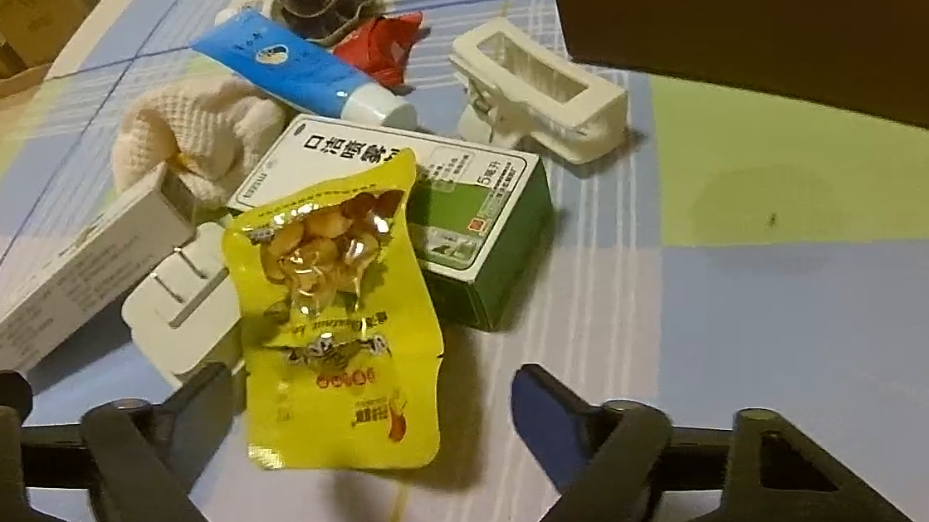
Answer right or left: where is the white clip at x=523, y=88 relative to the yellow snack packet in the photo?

right

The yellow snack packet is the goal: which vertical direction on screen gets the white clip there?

down

